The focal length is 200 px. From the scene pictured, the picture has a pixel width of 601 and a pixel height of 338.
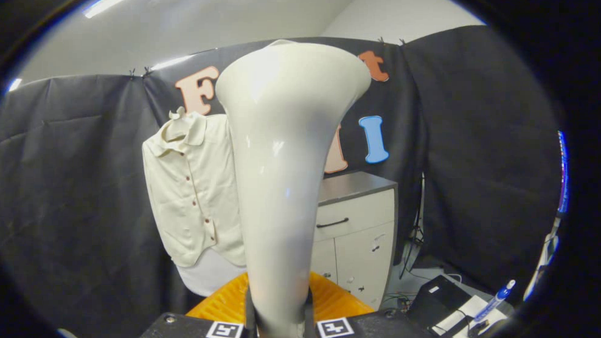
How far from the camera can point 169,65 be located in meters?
0.881

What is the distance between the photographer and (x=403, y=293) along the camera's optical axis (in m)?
1.054

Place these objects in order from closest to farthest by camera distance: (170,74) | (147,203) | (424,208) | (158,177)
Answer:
1. (158,177)
2. (147,203)
3. (170,74)
4. (424,208)

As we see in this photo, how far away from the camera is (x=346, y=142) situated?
3.484ft

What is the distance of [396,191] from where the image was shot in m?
0.658

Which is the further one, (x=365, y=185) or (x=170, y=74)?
(x=170, y=74)

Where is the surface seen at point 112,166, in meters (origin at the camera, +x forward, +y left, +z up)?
(0.598, 0.838, 0.051)

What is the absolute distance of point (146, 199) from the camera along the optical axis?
0.730 metres

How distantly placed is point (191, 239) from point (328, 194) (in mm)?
543

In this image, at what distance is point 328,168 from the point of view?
1074mm

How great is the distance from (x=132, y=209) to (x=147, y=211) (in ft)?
0.275

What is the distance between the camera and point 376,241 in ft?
2.245

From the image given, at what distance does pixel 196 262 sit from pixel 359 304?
753 millimetres

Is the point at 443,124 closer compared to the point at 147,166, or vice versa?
the point at 147,166

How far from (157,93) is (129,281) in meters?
1.176

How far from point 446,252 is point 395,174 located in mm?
831

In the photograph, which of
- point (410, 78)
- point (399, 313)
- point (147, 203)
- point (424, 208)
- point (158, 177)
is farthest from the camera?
point (424, 208)

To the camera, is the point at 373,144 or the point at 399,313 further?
the point at 373,144

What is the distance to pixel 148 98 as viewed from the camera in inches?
33.90

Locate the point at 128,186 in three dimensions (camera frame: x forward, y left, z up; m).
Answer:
(0.655, 0.780, -0.065)

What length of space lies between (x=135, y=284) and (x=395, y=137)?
161.7cm

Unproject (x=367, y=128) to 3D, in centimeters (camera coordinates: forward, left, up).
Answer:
(106.0, -37.8, 26.6)

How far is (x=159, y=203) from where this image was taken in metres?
0.612
